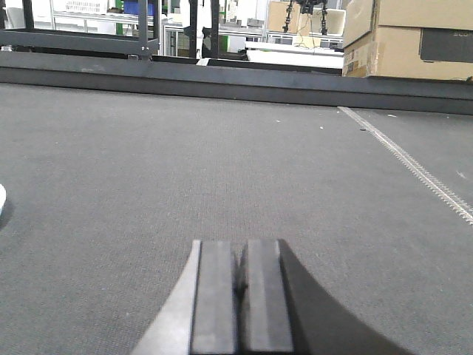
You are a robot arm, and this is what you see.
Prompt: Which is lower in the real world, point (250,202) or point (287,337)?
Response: point (250,202)

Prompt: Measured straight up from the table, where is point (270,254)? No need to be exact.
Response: 17 cm

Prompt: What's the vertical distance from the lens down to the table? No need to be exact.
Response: 23 cm

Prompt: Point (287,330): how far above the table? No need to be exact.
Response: 17 cm

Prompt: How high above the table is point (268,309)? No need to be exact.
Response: 17 cm

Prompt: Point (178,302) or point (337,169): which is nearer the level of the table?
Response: point (337,169)

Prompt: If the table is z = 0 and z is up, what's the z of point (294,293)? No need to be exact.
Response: 17 cm

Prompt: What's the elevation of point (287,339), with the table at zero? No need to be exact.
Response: 17 cm

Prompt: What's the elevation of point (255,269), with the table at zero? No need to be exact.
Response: 17 cm

